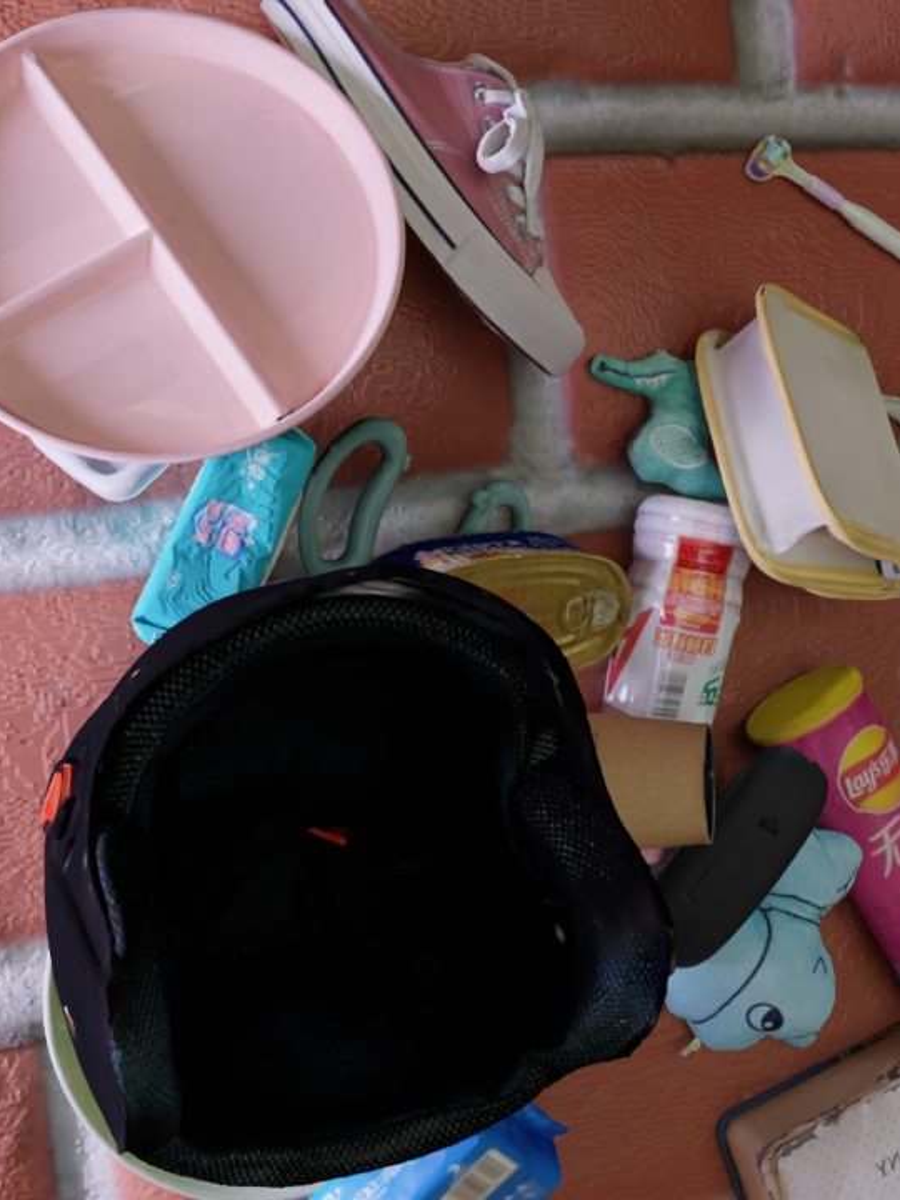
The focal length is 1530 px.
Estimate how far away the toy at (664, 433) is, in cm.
84.7
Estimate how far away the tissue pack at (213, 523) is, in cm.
74.0
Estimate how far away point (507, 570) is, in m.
0.765
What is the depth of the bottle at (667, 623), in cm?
83.6
